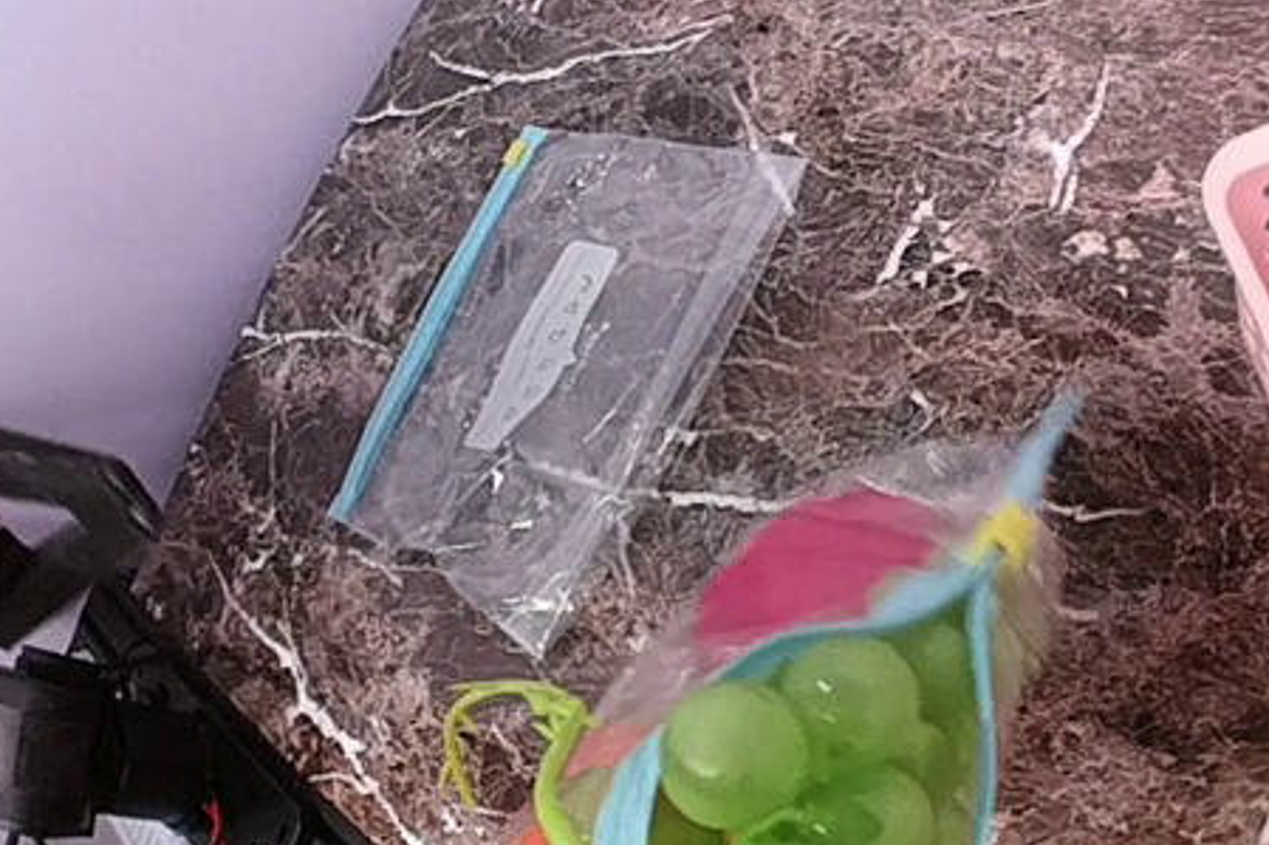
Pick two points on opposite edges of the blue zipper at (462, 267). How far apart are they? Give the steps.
Real span ~ 22.8 cm
Opposite edges: (335, 518), (533, 128)
Span in pixels = sqrt((533 - 335)**2 + (518 - 128)**2) = 437 px
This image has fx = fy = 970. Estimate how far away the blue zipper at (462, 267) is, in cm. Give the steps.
Distance from the camera = focal length * real span / span in pixels = 970 * 22.8 / 437 = 50.6 cm
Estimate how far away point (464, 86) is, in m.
0.557
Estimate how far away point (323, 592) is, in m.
0.469
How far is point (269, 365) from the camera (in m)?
0.568
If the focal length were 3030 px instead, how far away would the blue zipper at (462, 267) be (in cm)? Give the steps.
Distance from the camera = focal length * real span / span in pixels = 3030 * 22.8 / 437 = 158.1 cm
